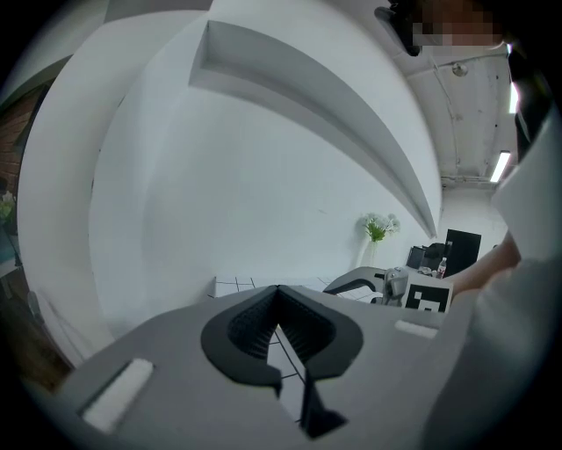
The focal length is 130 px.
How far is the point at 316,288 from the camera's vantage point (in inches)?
17.49

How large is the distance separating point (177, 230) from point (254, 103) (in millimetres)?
455

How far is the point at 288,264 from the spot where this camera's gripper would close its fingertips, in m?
0.381

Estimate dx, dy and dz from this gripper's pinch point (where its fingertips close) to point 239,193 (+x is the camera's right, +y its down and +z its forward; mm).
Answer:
(-124, -138, 261)

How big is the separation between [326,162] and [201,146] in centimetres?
44.0

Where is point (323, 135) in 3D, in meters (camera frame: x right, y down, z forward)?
(0.178, -0.351, 0.461)

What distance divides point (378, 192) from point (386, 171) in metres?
0.202

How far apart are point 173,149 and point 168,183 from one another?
93 mm

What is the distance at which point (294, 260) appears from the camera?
486 mm

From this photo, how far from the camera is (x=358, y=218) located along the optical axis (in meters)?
0.619

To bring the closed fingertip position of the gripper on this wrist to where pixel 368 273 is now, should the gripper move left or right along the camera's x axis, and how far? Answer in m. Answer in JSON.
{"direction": "right", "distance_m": 0.139}

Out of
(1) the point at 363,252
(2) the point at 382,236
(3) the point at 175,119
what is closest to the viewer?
(3) the point at 175,119

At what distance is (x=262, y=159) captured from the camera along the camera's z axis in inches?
15.04

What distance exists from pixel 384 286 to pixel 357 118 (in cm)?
63.8

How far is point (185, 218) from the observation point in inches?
12.56

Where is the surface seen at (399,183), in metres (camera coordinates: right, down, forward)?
(0.961, -0.319, 0.824)

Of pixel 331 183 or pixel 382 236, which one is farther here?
pixel 382 236

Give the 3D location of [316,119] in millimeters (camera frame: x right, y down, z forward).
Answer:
(149, -414, 437)

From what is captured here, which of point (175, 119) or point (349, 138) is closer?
point (175, 119)

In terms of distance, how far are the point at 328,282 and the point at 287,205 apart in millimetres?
369

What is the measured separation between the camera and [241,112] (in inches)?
13.00

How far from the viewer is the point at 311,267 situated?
1.729 ft

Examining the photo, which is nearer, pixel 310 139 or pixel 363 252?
pixel 310 139

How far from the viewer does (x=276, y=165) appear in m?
0.404

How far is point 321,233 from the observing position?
0.522 m

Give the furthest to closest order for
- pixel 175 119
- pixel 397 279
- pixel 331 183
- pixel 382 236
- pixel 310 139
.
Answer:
pixel 382 236, pixel 331 183, pixel 310 139, pixel 175 119, pixel 397 279

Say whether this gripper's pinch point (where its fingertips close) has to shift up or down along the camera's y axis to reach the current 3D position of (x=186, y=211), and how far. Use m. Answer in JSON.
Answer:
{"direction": "up", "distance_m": 0.085}
